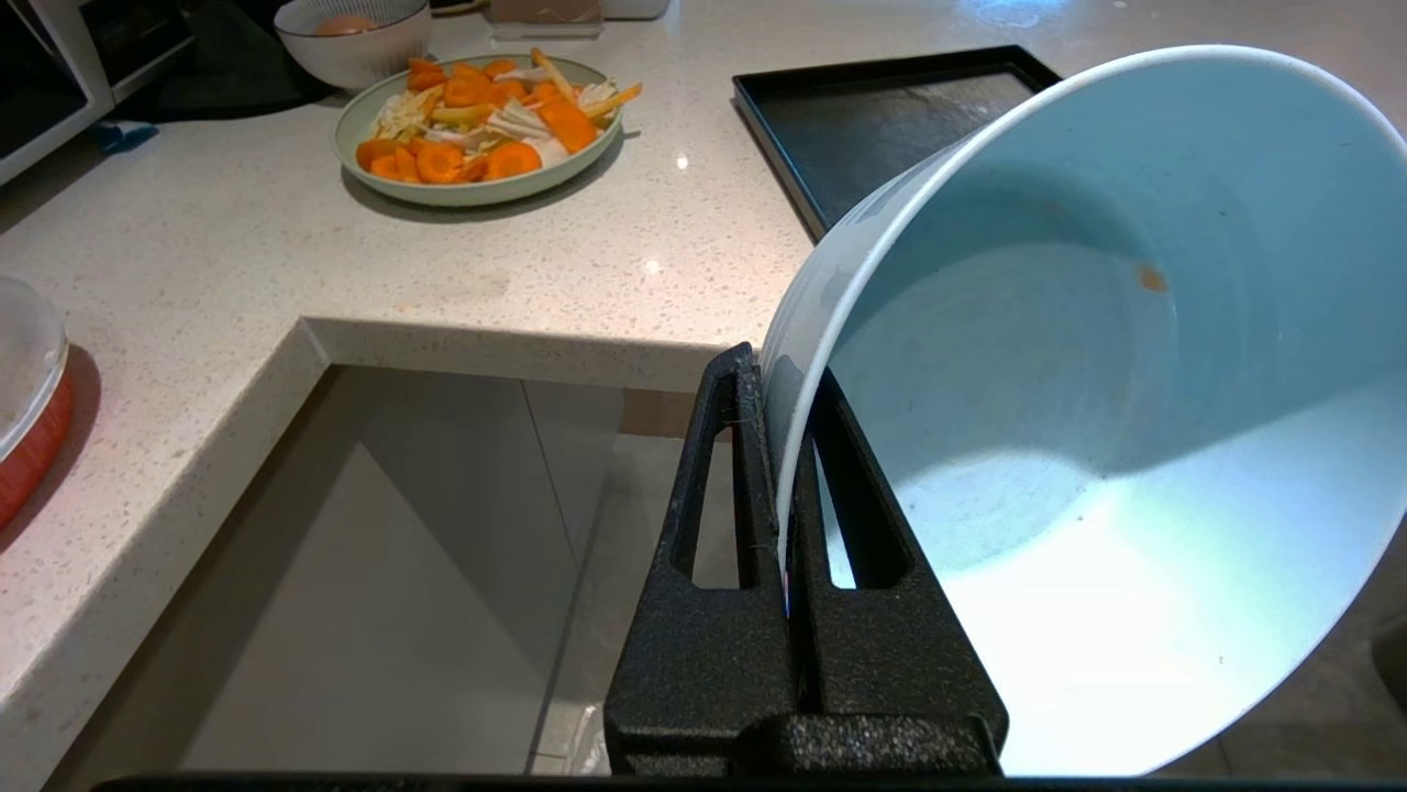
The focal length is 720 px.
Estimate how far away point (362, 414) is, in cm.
48.7
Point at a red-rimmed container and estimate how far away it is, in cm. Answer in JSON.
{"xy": [36, 392], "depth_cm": 30.5}
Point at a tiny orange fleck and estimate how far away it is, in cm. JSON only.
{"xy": [1150, 278], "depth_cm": 19.9}
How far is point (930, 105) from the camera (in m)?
0.541
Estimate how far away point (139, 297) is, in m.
0.408
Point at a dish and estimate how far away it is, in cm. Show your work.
Pixel: (388, 113)
Edges: (334, 144), (618, 117)
Size in pixels = sqrt((618 - 334)^2 + (144 - 117)^2) = 285 px
Physical size ≈ 18.9 cm
Distance = focal length * physical size / size in pixels = 720 * 18.9 / 285 = 47.7 cm
